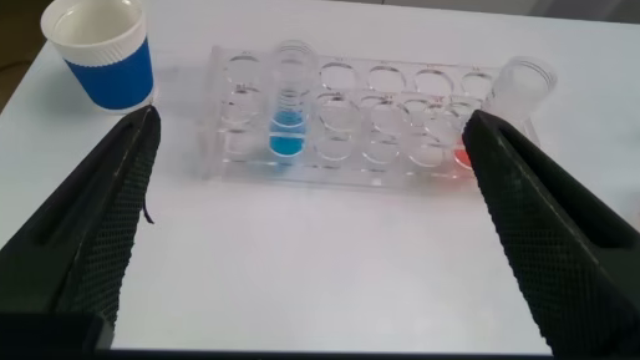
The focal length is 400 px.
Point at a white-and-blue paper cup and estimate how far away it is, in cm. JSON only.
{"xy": [95, 18], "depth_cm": 32.8}
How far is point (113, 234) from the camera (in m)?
0.09
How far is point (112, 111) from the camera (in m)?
0.36
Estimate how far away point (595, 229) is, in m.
0.08
